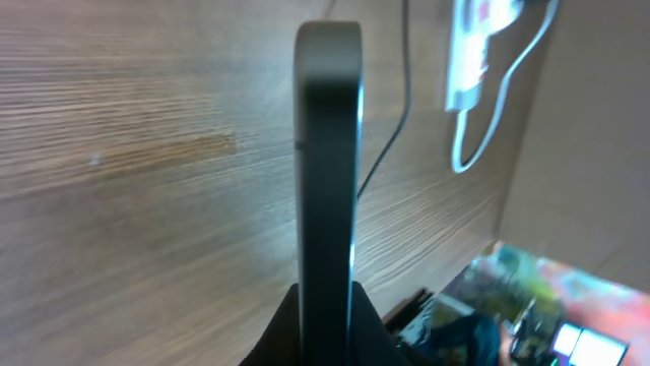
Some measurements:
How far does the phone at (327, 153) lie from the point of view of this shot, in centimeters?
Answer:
~5 centimeters
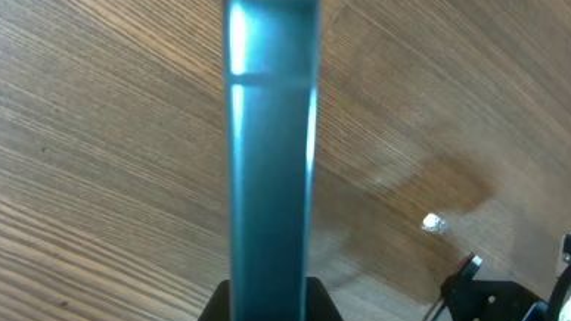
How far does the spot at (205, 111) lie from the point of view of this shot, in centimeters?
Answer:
~31 centimeters
